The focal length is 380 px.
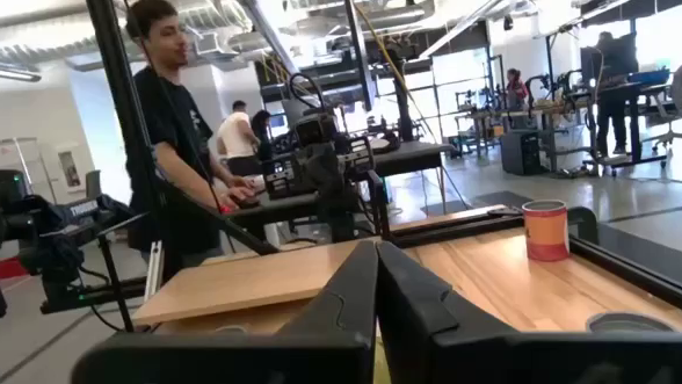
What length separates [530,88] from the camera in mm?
4999

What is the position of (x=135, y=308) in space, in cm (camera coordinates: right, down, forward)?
(-40.1, 22.6, 73.0)

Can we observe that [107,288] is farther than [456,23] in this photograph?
No

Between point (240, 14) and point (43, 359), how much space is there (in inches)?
154.10

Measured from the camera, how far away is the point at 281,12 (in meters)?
4.61

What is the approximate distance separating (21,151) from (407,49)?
16.948 feet

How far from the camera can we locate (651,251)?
2.27 m

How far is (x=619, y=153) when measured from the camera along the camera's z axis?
415.8 cm

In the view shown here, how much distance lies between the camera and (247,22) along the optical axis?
467.6 cm

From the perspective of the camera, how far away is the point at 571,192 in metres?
3.73

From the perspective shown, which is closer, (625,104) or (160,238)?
(160,238)

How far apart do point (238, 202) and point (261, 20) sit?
3.58 meters

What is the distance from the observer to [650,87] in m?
3.88

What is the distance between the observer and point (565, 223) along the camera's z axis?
59.5cm

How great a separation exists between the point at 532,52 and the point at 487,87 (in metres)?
0.81

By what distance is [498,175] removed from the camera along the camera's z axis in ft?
16.20

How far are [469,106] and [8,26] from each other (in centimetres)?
551.4

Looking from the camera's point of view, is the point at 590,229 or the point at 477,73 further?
the point at 477,73

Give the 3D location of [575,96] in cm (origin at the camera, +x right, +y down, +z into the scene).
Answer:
(266.7, -108.0, 423.3)

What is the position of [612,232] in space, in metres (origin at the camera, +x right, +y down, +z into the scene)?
(1.926, 0.288, 2.639)

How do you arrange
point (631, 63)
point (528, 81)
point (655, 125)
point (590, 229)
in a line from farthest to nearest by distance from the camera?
1. point (528, 81)
2. point (655, 125)
3. point (631, 63)
4. point (590, 229)

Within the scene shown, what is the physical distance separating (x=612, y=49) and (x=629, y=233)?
2317 millimetres

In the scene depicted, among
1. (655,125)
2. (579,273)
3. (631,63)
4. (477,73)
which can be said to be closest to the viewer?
(579,273)
